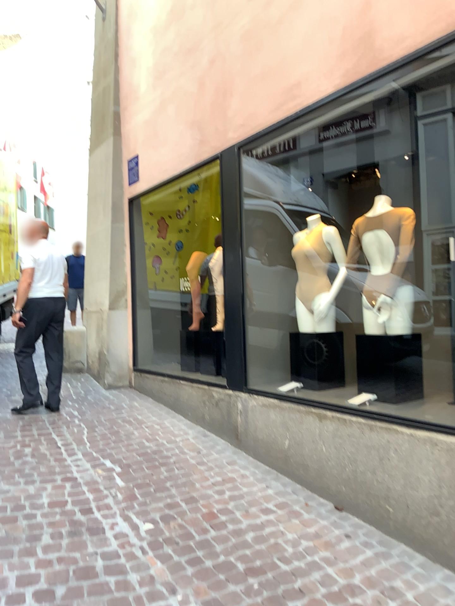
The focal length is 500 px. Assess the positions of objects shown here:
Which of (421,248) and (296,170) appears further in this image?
(296,170)

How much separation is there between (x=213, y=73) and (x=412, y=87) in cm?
171

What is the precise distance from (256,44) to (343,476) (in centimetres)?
286

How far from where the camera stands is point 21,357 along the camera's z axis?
431cm

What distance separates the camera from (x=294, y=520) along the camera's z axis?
2.71m

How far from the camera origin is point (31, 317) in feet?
14.1

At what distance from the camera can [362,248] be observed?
10.2 feet

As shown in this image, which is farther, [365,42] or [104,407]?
[104,407]

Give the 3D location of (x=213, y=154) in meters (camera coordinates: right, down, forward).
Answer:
(-0.12, -1.16, 3.94)

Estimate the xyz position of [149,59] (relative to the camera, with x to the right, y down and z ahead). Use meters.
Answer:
(-0.78, -2.37, 4.93)

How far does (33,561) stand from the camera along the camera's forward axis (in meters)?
2.27

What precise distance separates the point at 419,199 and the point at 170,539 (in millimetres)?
2539

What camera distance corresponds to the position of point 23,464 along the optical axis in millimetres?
3285

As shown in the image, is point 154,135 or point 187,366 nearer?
point 187,366

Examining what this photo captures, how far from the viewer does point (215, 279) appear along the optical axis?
3709mm

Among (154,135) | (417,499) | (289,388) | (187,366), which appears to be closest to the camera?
(417,499)

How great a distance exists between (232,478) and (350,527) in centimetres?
83

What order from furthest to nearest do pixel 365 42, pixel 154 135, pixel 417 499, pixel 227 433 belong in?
pixel 154 135 > pixel 227 433 > pixel 365 42 > pixel 417 499

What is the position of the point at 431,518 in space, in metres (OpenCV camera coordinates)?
(0.96, 1.03, 2.38)

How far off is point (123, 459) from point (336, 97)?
2673 millimetres

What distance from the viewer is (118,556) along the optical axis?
2346 mm

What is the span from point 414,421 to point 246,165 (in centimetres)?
219

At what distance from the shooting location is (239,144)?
360 centimetres
